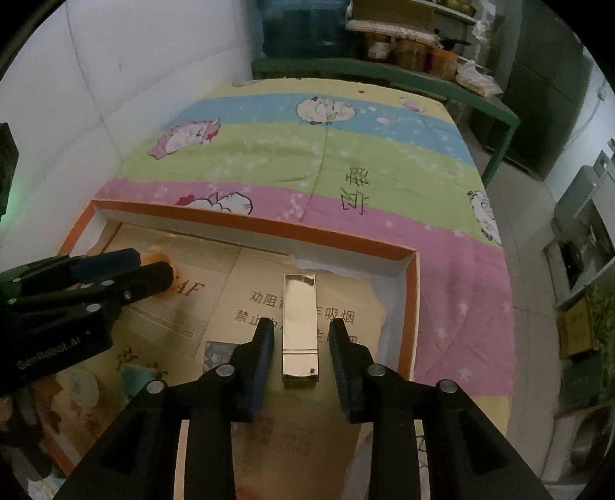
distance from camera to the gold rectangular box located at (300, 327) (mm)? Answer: About 117 millimetres.
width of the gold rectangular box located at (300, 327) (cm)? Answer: About 2 centimetres.
